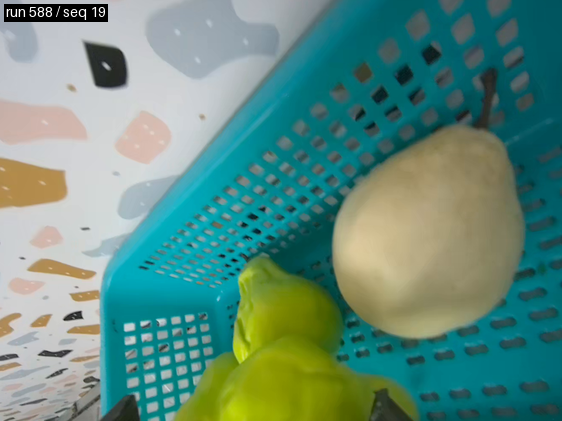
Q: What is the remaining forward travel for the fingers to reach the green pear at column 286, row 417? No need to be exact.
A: 16 millimeters
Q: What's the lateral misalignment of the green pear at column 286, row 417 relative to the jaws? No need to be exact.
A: right: 13 millimeters
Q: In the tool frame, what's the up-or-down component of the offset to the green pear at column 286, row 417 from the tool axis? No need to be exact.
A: down: 27 millimeters
